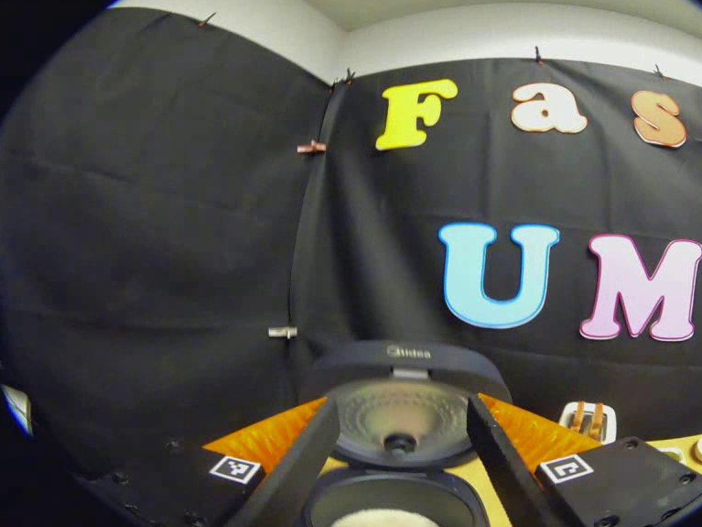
Say the depth of pixel (444, 163). Report lengths in mm. Roughly is fine.
About 797 mm.
Which one is deeper in the image, pixel (433, 52) or pixel (408, 364)?
Pixel (433, 52).
What's the depth to pixel (426, 480)? Report lengths in mm. Roughly is fine.
About 278 mm.
Depth comparison between pixel (305, 461) and pixel (486, 102): which is farther?
Pixel (486, 102).
So how far is pixel (433, 52) from pixel (444, 163)? Report lengths in mm. Roughly is fine.
About 665 mm.
How far is pixel (569, 212) from me, looking through this camera? Report lengths in mm. Roughly is fine.
About 571 mm.
